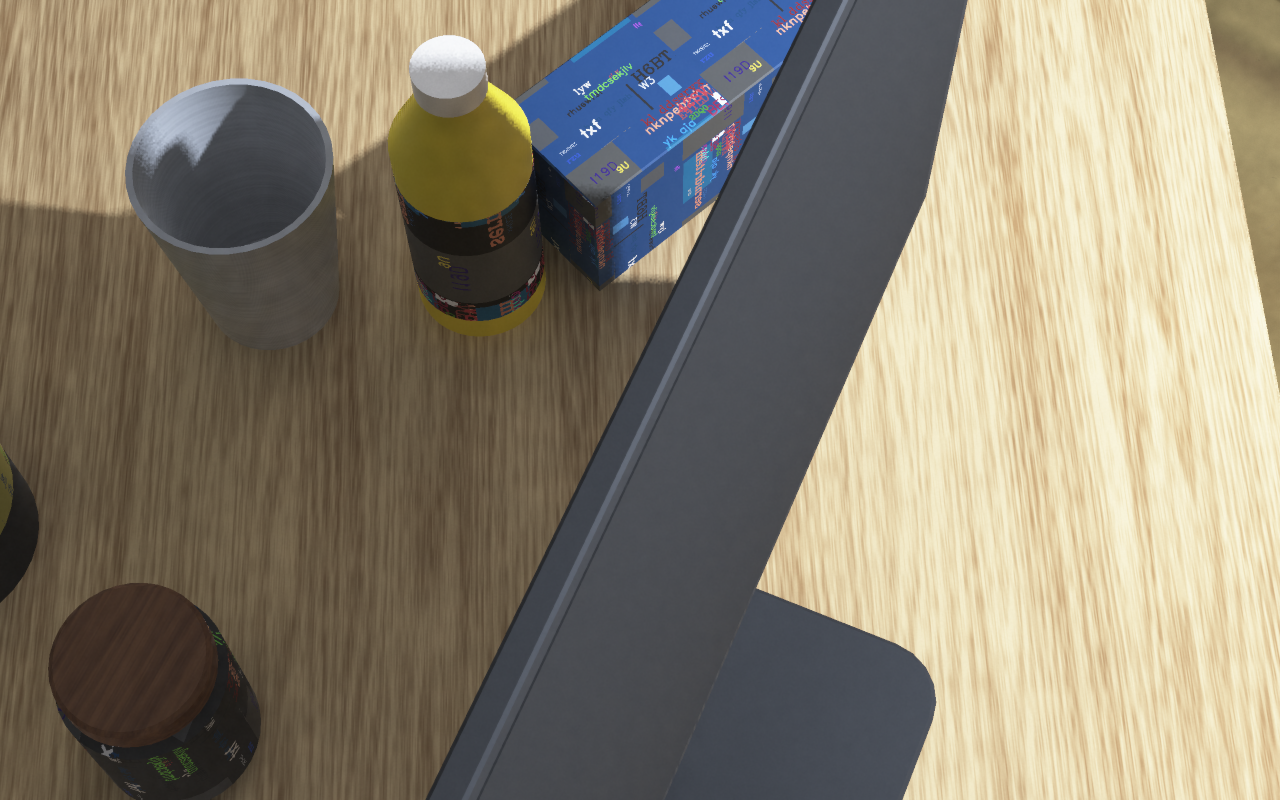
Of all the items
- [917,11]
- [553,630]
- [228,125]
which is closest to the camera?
[553,630]

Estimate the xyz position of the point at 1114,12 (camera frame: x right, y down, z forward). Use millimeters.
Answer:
(235, -192, 1019)

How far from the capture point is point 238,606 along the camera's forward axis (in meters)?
0.887

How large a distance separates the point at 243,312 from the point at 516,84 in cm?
19.3

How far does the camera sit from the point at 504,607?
2.905ft

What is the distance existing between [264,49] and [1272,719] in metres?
0.565

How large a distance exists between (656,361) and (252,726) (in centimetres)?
43.7

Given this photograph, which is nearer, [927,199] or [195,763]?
[195,763]

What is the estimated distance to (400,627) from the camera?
0.882m

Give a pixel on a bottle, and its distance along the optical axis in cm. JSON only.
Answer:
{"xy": [467, 192], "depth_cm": 83.6}

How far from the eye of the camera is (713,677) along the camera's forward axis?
0.766 m

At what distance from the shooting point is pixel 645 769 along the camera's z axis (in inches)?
26.47

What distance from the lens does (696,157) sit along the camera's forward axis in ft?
3.031

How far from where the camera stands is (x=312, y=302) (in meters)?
0.915

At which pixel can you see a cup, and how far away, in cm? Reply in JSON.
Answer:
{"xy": [243, 194], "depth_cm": 93.5}

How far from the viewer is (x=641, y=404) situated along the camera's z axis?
0.456m

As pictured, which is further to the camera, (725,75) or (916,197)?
(725,75)

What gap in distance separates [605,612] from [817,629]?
0.391 metres

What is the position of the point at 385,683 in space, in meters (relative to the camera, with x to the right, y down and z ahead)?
(-0.108, 0.120, 0.871)
